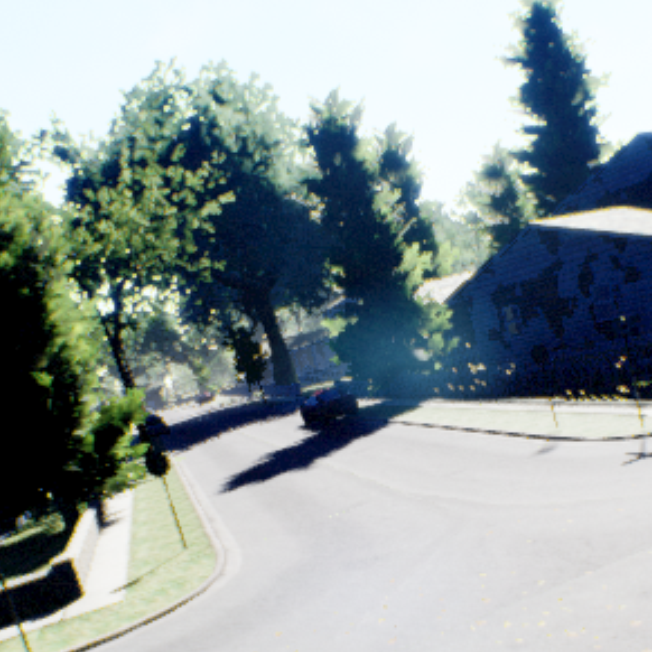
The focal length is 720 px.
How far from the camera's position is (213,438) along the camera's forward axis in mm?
46616

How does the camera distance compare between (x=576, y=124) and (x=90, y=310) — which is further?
(x=576, y=124)

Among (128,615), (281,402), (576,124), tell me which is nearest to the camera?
(128,615)

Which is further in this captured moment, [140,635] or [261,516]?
[261,516]

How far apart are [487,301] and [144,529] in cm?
2077

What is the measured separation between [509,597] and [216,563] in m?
7.39

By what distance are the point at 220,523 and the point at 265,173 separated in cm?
5019

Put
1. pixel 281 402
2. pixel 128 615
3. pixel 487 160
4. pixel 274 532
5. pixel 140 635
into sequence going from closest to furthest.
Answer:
pixel 140 635
pixel 128 615
pixel 274 532
pixel 281 402
pixel 487 160

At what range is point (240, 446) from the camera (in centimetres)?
3673

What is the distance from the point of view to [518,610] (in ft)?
27.4

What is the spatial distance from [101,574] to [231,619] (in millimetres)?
6474

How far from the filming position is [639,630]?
7.00 metres

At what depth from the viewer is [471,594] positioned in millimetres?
9249

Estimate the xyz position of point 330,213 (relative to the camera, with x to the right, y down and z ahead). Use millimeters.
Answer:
(400, -5399, 38773)

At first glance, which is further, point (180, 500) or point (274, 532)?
point (180, 500)

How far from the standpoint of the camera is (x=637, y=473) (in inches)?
504

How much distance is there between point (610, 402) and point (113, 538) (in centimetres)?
1505

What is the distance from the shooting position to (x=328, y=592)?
35.9ft

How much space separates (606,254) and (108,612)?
24.0 m

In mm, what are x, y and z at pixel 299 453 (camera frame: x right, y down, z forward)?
(-1025, 5211, 28369)

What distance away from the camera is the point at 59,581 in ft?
47.8

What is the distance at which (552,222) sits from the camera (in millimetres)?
31455

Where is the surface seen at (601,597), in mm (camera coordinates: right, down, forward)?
(3377, 3309, 8064)
